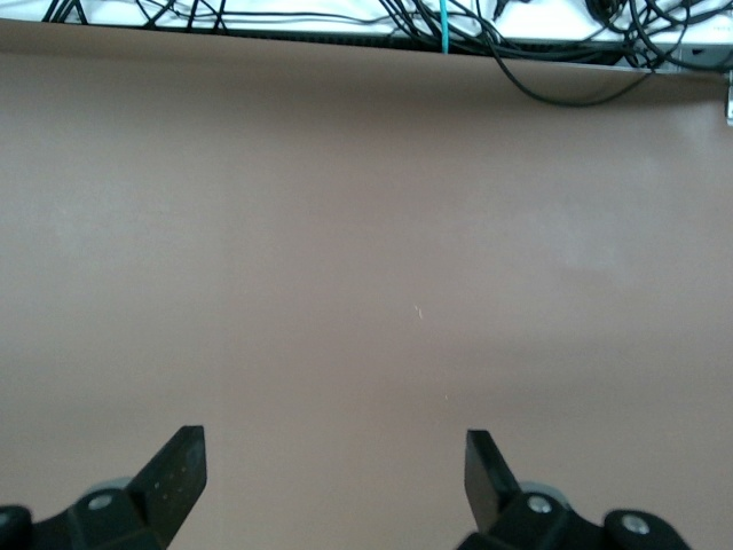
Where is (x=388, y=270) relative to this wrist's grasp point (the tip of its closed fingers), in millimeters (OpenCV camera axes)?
(37, -68, 439)

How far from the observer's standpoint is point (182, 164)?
57.1cm

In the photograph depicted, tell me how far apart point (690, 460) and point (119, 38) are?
0.99 metres

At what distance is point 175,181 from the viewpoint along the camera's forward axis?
1.872 feet

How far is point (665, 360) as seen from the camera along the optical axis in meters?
0.65

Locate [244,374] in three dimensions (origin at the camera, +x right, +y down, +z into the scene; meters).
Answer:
(-0.165, 0.128, 0.584)

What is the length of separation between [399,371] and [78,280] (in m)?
0.43

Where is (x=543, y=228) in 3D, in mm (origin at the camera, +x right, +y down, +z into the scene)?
(246, -68, 625)

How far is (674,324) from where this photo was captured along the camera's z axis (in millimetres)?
649

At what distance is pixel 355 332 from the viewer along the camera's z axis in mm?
599

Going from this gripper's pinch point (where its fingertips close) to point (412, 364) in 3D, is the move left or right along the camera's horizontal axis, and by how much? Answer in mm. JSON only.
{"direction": "right", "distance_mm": 70}

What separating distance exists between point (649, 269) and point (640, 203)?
98 mm

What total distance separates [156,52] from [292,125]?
195 mm

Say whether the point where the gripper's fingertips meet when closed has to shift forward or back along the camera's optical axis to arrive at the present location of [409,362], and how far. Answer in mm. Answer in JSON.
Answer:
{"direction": "forward", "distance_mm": 444}

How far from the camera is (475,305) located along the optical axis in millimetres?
616

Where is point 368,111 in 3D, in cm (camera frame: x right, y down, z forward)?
(-0.2, -22.2, 59.6)

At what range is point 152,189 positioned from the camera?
0.57 metres

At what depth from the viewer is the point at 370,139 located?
0.60 meters

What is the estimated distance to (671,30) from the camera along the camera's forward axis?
629 millimetres

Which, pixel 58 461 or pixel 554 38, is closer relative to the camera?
pixel 58 461

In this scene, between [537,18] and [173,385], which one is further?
[537,18]

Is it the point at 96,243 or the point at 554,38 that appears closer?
the point at 96,243

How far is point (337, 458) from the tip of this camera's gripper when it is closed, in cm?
47.6

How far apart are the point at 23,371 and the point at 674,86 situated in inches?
38.34

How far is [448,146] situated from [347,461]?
0.45m
